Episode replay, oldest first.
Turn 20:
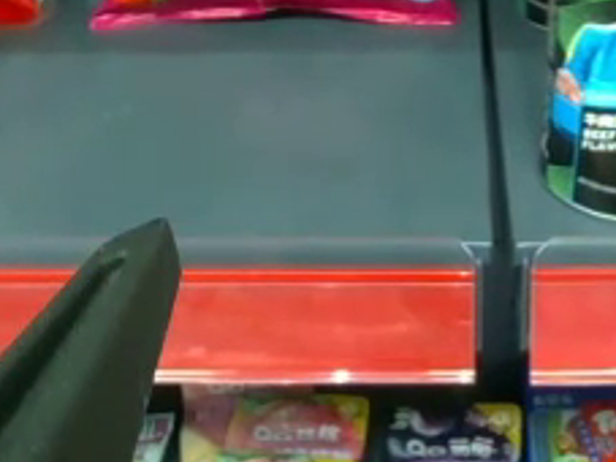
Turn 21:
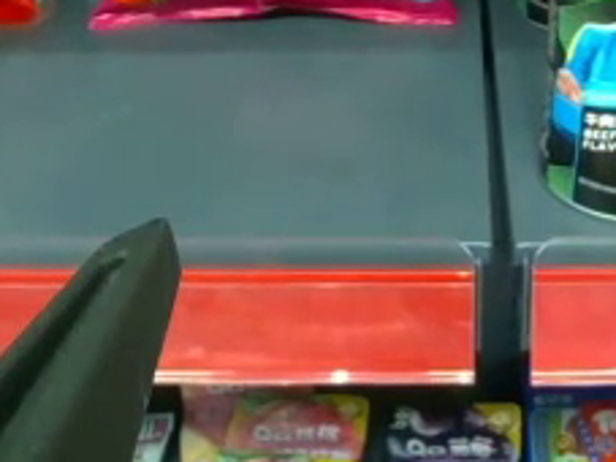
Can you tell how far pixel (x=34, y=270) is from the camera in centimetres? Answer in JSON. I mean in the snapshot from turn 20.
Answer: {"value_cm": 31.0}
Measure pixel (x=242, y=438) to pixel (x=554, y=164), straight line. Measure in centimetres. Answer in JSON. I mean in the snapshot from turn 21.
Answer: {"value_cm": 46.5}
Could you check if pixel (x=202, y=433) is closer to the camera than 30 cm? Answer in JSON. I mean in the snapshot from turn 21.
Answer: {"value": false}
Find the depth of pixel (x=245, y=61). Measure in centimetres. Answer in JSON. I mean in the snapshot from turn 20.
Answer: {"value_cm": 40.2}
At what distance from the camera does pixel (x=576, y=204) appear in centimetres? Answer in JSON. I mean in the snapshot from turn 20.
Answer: {"value_cm": 29.6}
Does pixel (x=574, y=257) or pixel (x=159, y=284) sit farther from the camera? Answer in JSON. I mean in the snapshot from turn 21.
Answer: {"value": "pixel (x=574, y=257)"}
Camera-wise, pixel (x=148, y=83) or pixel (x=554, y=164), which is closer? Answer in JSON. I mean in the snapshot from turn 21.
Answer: {"value": "pixel (x=554, y=164)"}
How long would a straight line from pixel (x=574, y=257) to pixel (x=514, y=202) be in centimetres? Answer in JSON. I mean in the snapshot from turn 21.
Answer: {"value_cm": 3.6}
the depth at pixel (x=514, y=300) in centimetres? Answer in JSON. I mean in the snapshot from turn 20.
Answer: {"value_cm": 28.7}
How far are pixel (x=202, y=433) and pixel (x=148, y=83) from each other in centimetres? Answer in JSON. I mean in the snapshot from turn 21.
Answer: {"value_cm": 39.6}
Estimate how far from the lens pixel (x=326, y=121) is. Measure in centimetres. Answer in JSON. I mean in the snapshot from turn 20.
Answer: {"value_cm": 35.7}
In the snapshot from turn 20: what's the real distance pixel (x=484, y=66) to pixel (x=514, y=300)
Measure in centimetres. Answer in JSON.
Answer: {"value_cm": 13.9}
